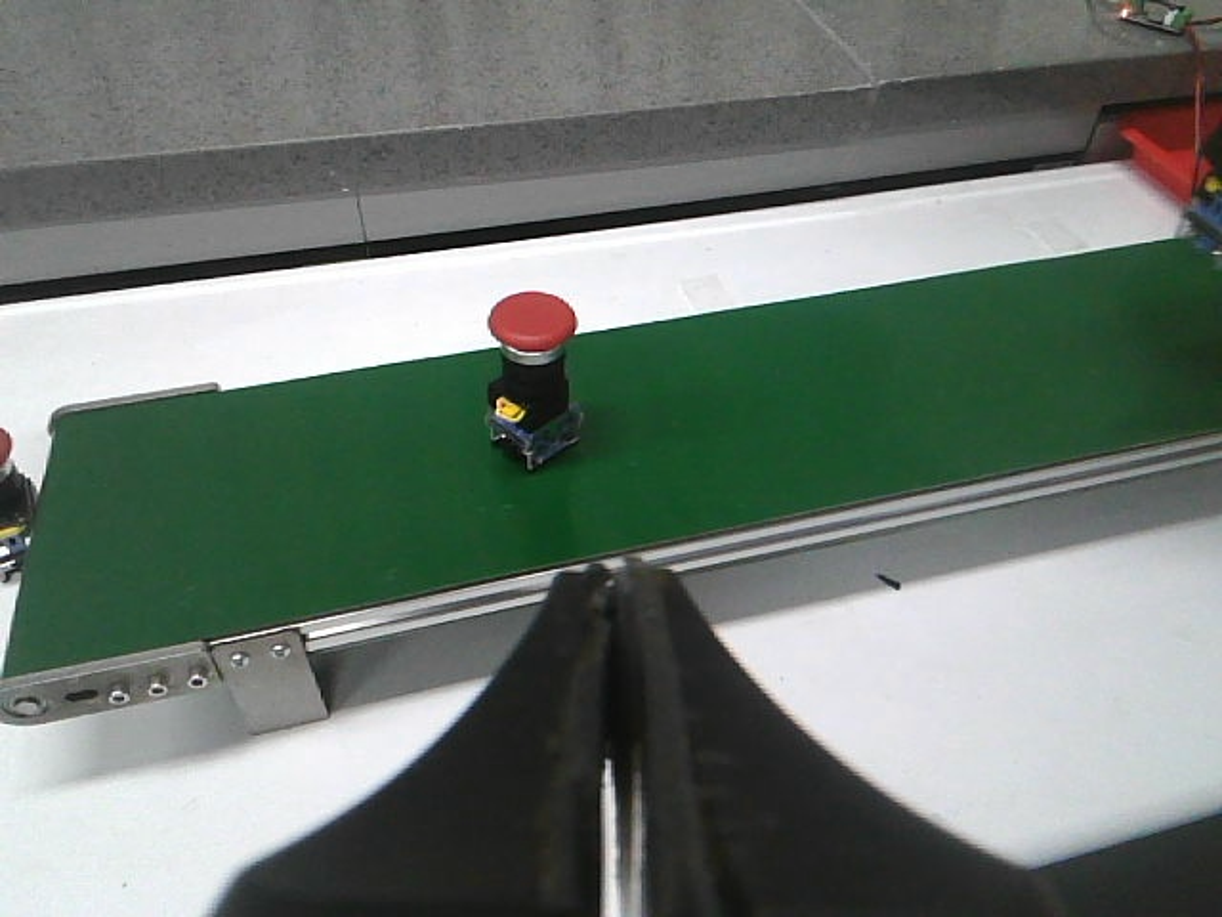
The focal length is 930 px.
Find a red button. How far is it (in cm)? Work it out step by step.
Position in the image: (531, 323)
Endpoints: (489, 321), (575, 321)
Span in the image = 575 - 489 = 86 px
Actual span ≈ 3.6 cm
Depth = focal length · actual span / span in the image = 930 · 3.6 / 86 = 38.9 cm
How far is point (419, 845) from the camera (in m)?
0.063
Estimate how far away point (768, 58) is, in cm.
69.3
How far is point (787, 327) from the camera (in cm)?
51.1
